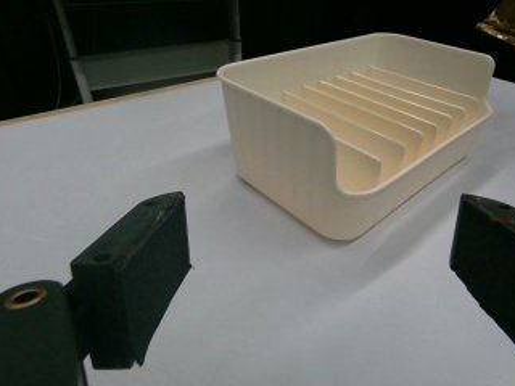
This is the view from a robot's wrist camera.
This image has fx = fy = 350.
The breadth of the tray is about 9.3 inches.
